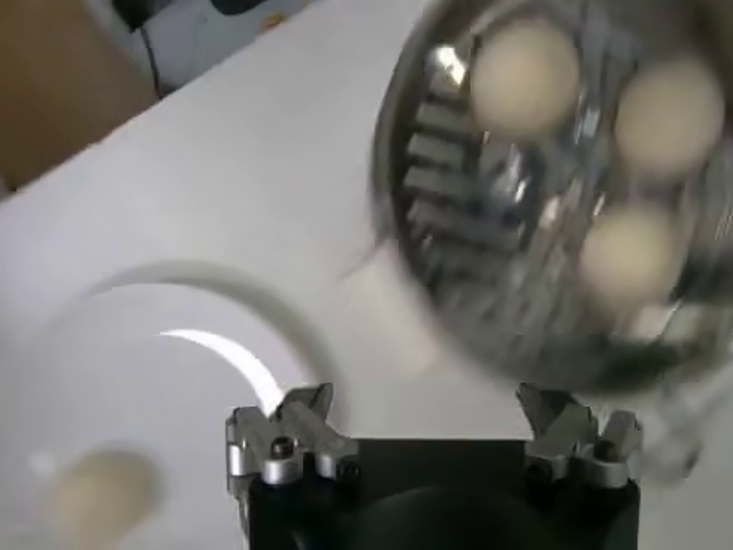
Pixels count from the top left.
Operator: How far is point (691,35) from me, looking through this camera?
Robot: Maybe 34.0 centimeters.
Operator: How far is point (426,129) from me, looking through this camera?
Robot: Maybe 35.4 centimeters.
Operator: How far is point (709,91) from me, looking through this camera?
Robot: Maybe 31.9 centimeters.
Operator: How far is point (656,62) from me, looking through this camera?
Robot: Maybe 35.4 centimeters.
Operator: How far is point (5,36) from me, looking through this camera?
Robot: Maybe 113.8 centimeters.
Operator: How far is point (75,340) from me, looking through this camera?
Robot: Maybe 48.8 centimeters.
